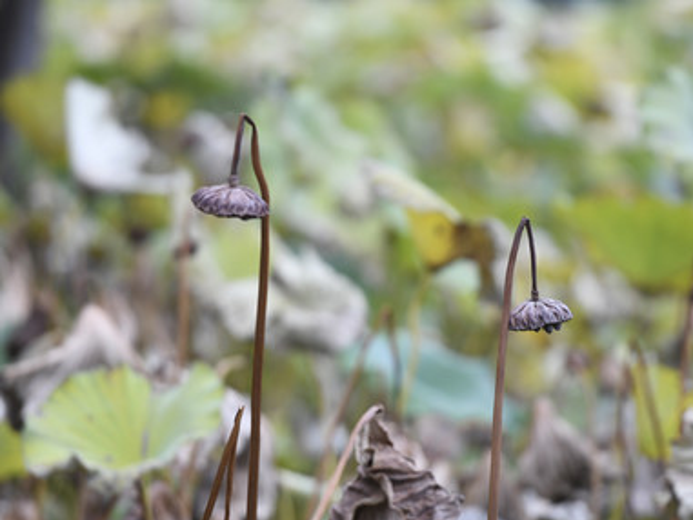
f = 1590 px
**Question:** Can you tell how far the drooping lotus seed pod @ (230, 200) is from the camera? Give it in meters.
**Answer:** 1.63m.

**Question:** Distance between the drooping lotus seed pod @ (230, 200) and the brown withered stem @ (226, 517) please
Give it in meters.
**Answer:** 0.35m.

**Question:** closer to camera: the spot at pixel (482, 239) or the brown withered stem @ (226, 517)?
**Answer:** The brown withered stem @ (226, 517).

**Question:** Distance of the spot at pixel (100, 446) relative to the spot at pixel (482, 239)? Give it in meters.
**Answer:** 0.66m.

